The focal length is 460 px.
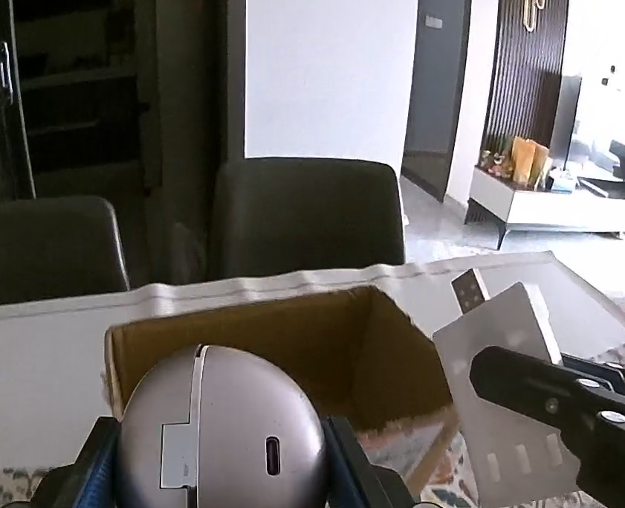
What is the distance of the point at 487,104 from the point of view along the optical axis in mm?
2647

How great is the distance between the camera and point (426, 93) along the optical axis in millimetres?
3707

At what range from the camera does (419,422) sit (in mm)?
280

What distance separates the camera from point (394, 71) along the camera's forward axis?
1.514 m

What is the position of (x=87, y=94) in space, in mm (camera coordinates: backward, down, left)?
(-2735, -1144, 1478)

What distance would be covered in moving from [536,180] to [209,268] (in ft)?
7.789

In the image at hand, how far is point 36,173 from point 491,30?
3.201 meters

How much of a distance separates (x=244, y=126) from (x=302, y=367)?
113.9cm

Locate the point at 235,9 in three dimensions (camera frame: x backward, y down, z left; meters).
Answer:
(-1.225, -0.742, 0.195)

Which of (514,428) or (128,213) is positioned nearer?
(514,428)

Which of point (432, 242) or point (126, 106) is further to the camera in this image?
point (126, 106)

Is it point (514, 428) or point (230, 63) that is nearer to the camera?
point (514, 428)

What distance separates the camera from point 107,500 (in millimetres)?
85

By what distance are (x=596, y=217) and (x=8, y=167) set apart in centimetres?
349.1

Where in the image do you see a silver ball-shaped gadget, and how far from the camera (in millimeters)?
[219,476], 86 millimeters

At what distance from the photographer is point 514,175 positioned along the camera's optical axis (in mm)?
2609

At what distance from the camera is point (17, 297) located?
592mm

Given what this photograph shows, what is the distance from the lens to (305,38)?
1.352 m
